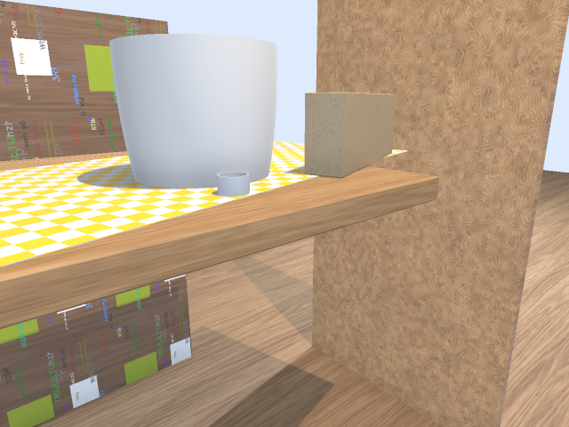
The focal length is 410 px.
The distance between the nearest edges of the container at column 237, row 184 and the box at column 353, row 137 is 11 cm.
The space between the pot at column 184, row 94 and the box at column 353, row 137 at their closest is 3 cm.
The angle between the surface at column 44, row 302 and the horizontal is 90 degrees.
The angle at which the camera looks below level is 16 degrees.
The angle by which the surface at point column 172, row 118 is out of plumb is 4 degrees.
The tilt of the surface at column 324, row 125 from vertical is 0 degrees.
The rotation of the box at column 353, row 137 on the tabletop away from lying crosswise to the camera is 63 degrees.
